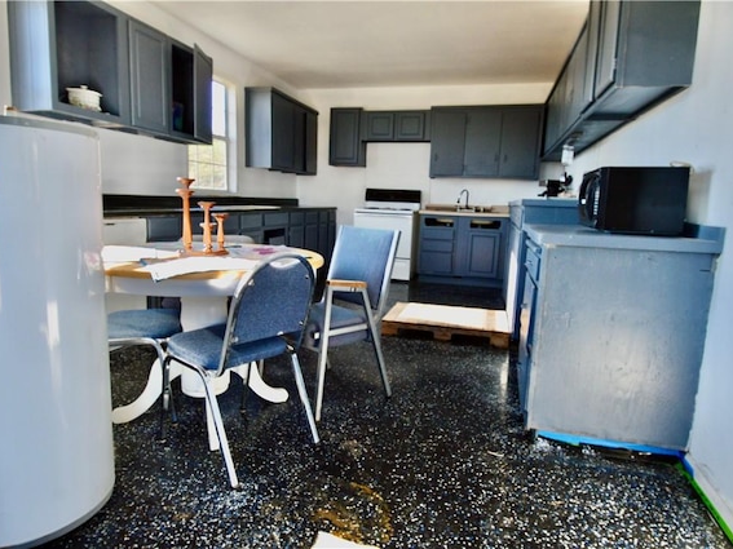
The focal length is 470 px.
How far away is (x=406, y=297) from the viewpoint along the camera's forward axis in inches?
194

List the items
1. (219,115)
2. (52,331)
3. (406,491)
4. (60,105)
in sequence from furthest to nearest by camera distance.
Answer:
(219,115) > (60,105) > (406,491) > (52,331)

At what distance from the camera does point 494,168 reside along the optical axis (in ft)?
19.7

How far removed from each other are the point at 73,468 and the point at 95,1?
2.66 meters

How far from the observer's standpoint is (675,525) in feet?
5.05

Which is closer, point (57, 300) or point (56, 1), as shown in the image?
point (57, 300)

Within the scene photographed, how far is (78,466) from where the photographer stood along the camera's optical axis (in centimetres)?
137

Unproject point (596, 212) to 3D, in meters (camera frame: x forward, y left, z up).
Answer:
(2.08, -1.01, 0.27)

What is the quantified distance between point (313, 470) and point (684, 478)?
1.40 meters

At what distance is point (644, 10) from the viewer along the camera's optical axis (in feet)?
6.80

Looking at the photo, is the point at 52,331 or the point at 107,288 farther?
the point at 107,288

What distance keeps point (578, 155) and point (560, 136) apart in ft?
2.83

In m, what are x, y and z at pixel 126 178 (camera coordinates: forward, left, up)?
(3.55, 1.83, 0.73)

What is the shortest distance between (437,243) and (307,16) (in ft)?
9.84

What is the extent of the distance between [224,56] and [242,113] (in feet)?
1.97

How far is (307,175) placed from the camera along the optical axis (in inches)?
260

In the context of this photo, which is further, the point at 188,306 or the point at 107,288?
the point at 188,306

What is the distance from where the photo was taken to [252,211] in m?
4.25

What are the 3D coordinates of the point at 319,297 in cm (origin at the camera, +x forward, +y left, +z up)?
(459, 46, -23)

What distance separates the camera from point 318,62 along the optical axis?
5.26 m

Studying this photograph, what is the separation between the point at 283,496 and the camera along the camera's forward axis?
62.5 inches

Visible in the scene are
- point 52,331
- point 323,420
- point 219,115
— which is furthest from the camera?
point 219,115

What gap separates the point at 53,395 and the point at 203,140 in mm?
2969
